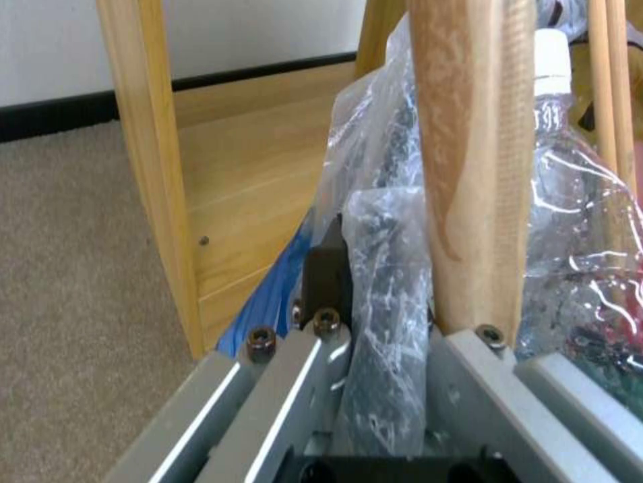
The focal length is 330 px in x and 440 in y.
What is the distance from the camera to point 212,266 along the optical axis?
434 millimetres

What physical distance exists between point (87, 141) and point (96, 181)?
10.6 centimetres

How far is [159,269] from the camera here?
0.56 m

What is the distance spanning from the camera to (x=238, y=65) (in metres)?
0.83

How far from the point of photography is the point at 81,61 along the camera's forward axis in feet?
1.97

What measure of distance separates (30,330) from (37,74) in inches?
14.12

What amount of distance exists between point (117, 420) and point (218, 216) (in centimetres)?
23.7

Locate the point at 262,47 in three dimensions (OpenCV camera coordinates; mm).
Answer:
(-152, -372, 840)

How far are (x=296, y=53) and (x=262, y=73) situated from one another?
110 mm

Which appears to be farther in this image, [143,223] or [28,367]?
[143,223]

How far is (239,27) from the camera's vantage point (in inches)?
31.06

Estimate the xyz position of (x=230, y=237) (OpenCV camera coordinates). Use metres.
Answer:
(-0.129, -0.005, 0.467)

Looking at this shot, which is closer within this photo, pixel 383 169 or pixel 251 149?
pixel 383 169

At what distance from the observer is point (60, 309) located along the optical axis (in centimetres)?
49.4

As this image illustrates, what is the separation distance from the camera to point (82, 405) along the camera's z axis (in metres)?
0.42

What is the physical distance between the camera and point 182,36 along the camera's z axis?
2.392ft

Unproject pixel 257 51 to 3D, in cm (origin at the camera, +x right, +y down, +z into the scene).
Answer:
(-16.4, -36.4, 83.9)

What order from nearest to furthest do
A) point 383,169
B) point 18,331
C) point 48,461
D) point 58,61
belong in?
point 383,169 < point 48,461 < point 18,331 < point 58,61

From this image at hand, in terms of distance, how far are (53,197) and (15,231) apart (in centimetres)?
7.5

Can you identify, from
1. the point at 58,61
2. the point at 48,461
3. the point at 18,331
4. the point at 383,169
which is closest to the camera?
the point at 383,169

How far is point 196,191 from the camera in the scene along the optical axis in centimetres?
50.7

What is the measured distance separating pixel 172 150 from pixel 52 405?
1.033 ft

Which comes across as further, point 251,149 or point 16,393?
point 251,149
